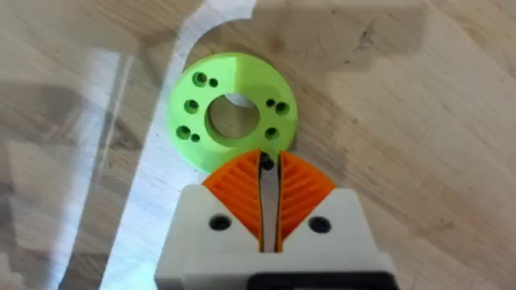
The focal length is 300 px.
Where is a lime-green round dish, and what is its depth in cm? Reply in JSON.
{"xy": [230, 72], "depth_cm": 18.4}
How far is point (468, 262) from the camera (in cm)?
27.4
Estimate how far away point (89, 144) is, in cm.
22.2
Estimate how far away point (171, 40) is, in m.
0.201
